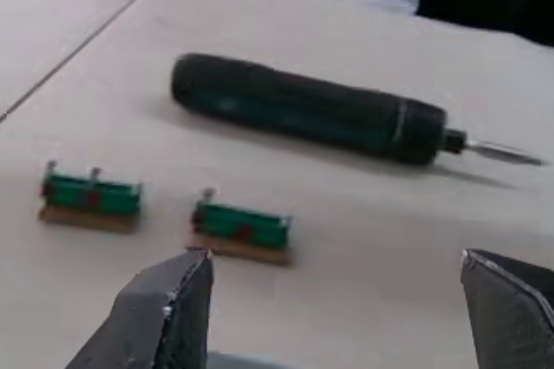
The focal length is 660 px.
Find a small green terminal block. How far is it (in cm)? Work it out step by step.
Position in the image: (85, 202)
Edge pixels: (40, 189), (140, 208)
Size in pixels = √((140 − 40)² + (208 − 189)²) = 102 px
Physical size ≈ 4.8 cm
Depth = focal length × physical size / size in pixels = 660 × 4.8 / 102 = 31.1 cm
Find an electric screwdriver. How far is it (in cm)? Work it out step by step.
Position in the image: (246, 94)
Edge pixels: (171, 77), (544, 162)
Size in pixels = √((544 − 171)² + (162 − 77)²) = 383 px
Physical size ≈ 25.2 cm
Depth = focal length × physical size / size in pixels = 660 × 25.2 / 383 = 43.4 cm
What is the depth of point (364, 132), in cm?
39.9
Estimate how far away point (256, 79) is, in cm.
39.8
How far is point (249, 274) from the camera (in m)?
0.313
